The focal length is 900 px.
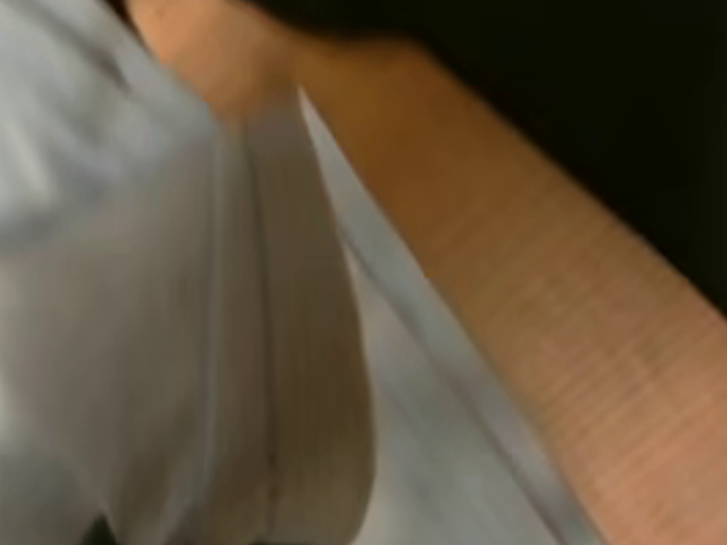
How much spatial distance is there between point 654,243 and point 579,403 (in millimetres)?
32

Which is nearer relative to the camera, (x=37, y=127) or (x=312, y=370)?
(x=37, y=127)

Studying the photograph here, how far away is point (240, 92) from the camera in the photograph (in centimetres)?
15.6

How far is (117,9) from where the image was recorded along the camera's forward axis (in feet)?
0.490

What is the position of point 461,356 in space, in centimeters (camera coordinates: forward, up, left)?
(17.3, -1.5, -1.7)

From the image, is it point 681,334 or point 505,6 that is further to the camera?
point 681,334

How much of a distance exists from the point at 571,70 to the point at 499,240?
0.103 ft

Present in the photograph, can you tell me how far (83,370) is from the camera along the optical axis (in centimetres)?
16.8

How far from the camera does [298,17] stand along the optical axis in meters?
0.152

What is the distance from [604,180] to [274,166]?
5.6 centimetres

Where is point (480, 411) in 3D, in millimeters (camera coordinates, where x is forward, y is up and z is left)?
(177, -26, -20)

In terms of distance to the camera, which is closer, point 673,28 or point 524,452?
point 673,28

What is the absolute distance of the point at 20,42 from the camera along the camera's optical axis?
148mm

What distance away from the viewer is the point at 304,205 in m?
0.163

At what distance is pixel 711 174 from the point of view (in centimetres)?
16.5

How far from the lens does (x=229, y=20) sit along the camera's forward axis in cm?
15.2

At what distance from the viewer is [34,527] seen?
0.176 m

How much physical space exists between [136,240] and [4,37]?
4.4 centimetres

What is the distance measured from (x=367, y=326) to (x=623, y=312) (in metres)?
0.045

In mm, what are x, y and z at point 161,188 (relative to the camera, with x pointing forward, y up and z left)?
(159, 15, 37)
